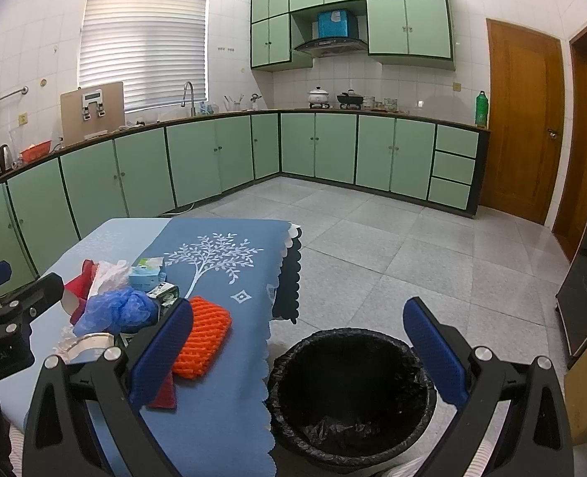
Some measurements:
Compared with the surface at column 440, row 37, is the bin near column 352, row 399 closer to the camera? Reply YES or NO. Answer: YES.
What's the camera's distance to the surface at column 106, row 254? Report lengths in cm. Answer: Roughly 49.3 cm.
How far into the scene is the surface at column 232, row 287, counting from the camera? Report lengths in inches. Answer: Roughly 16.1 in.
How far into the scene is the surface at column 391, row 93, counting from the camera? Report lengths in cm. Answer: Roughly 217.3 cm.
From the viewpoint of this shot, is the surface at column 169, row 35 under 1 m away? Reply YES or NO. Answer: NO.
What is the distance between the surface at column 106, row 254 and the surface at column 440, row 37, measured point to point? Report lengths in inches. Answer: Roughly 98.6 in.
